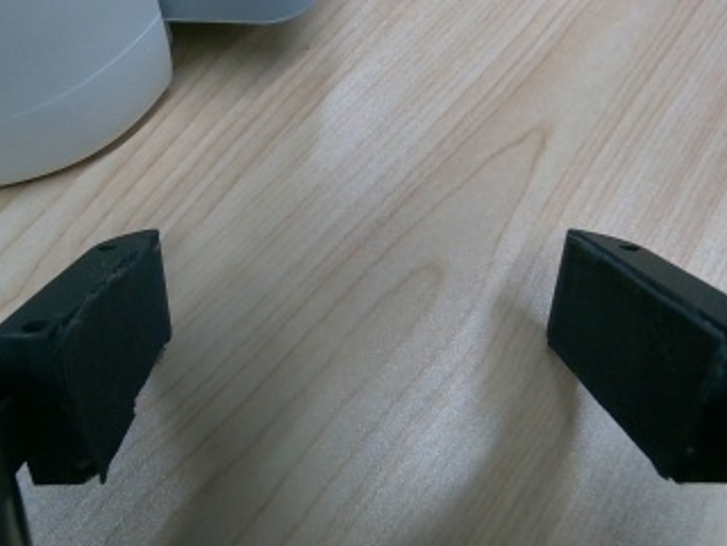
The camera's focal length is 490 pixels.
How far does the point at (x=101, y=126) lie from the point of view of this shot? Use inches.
Estimated at 4.2 inches.

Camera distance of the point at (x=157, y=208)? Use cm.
The camera is 11.1 centimeters from the point at (x=157, y=208).

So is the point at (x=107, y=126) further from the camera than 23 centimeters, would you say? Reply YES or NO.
NO

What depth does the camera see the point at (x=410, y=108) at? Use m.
Depth: 0.130 meters.

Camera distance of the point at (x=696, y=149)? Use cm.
Its depth is about 13.1 centimeters.

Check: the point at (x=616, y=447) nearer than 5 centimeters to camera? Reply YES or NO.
NO

